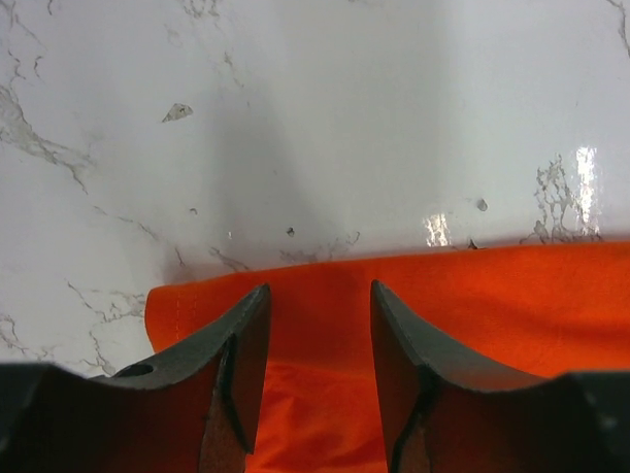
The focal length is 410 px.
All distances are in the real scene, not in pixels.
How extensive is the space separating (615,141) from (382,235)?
0.341ft

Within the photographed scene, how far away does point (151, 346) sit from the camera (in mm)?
170

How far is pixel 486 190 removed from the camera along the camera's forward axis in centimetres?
16.4

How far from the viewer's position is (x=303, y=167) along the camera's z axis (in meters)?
0.158

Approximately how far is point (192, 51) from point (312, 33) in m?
0.044

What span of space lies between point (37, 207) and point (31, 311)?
4.3 centimetres

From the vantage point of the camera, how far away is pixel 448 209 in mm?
165

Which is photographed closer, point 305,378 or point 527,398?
point 527,398

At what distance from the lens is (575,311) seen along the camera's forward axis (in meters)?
0.165

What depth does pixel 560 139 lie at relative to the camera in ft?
0.530

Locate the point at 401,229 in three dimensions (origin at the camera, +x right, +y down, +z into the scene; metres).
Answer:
(0.036, -0.003, 0.166)

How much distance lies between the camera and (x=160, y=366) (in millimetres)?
76

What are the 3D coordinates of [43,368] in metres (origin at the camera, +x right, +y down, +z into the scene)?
(-0.024, 0.012, 0.035)

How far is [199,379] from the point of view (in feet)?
0.225

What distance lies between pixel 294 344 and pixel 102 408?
12.3 centimetres

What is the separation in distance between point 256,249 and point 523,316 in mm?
113

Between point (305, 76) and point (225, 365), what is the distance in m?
0.112

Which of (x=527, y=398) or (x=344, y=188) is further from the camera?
(x=344, y=188)

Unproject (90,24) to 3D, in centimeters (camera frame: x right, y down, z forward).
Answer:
(-8.0, -7.5, 14.5)

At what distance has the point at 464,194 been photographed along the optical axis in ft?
0.538

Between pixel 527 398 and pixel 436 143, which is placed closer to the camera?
pixel 527 398
